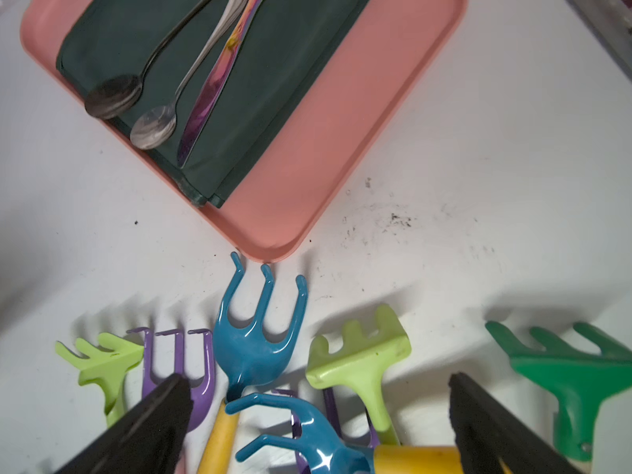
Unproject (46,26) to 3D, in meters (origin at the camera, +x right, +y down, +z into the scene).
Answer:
(-0.293, -0.213, 0.285)

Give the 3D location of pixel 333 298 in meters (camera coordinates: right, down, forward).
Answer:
(0.014, 0.046, 0.219)

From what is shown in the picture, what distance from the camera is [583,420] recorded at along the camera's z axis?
6.06 inches

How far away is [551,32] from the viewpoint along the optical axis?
0.201 metres

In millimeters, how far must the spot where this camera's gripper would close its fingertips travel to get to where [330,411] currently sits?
140

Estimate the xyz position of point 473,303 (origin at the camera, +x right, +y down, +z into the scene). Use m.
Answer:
(0.118, 0.047, 0.201)

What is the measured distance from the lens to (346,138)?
0.221 m

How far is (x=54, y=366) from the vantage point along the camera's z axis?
0.264 metres

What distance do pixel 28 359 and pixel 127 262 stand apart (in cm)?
14.4

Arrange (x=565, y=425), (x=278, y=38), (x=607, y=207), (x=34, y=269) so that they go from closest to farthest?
(x=565, y=425), (x=607, y=207), (x=278, y=38), (x=34, y=269)

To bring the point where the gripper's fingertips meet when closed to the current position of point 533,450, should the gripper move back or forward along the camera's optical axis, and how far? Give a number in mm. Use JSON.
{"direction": "back", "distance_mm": 33}

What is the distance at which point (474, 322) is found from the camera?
0.200 metres

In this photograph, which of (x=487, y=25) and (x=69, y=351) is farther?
(x=69, y=351)

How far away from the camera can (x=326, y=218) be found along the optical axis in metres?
0.223

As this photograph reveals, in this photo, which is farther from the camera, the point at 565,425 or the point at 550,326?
the point at 550,326

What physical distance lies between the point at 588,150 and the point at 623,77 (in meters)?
0.055

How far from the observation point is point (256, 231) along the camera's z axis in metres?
0.231

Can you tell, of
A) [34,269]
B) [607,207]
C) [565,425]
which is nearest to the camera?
[565,425]

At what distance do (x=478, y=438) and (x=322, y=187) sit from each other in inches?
6.96

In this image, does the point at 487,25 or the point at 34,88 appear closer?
the point at 487,25

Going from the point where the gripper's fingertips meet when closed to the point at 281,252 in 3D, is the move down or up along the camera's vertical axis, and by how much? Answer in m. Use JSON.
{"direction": "up", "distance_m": 0.038}

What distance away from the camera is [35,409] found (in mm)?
265

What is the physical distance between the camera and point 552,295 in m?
0.192

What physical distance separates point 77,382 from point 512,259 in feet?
1.309

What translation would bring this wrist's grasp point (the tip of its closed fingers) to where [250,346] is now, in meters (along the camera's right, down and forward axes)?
(-0.055, 0.034, 0.125)

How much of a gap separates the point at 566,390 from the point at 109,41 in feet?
1.492

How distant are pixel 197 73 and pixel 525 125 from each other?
28.0 cm
